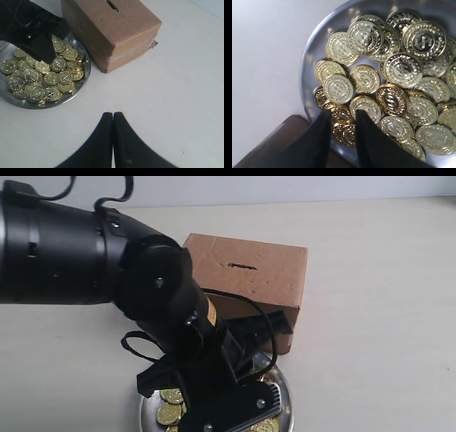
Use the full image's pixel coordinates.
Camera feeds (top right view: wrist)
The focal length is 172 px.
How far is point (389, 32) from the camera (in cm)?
15.1
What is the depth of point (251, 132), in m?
0.288
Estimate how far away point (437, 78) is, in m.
0.149
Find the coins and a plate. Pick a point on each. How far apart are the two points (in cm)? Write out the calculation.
Coins: at (403, 69), depth ≈ 15.6 cm
Plate: at (304, 80), depth ≈ 19.7 cm
Gap across the image ≈ 9.9 cm
Depth gap = 19.7 − 15.6 = 4.1 cm
Straight-line distance = √(gap across the image² + depth gap²) = √(9.9² + 4.1²) = 10.7 cm
